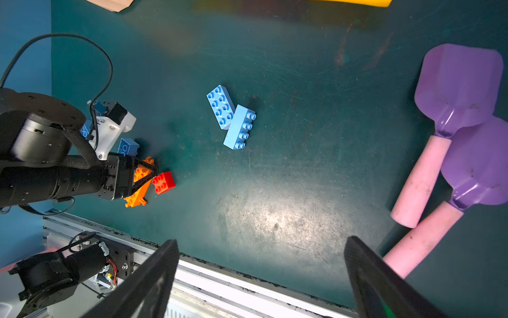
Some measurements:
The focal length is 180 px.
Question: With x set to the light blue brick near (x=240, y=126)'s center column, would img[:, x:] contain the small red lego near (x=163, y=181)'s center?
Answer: no

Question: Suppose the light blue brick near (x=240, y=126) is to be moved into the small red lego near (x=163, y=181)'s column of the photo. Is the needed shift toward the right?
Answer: no

